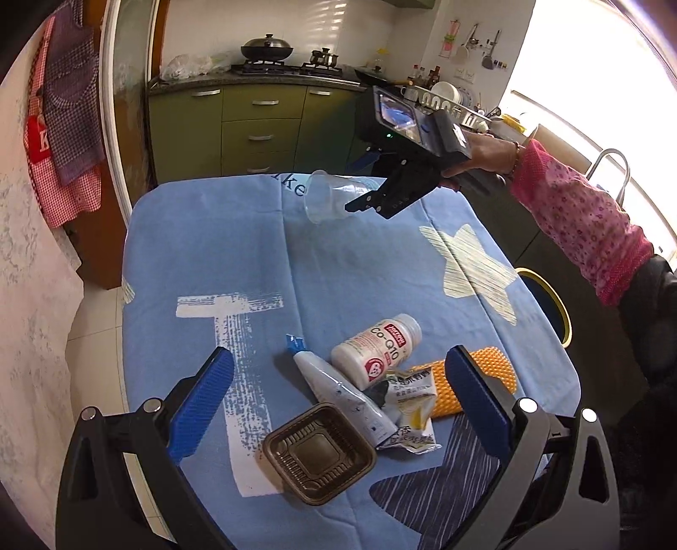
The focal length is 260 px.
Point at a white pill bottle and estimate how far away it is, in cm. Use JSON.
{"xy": [377, 347], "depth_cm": 21.1}
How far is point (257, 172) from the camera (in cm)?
144.4
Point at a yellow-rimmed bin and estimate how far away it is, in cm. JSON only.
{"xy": [554, 305], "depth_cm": 50.0}
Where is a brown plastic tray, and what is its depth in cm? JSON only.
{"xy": [320, 457], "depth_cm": 17.0}
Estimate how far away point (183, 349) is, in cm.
21.2
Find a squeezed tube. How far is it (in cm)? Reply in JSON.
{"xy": [339, 394], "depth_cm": 19.7}
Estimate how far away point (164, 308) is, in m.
0.232
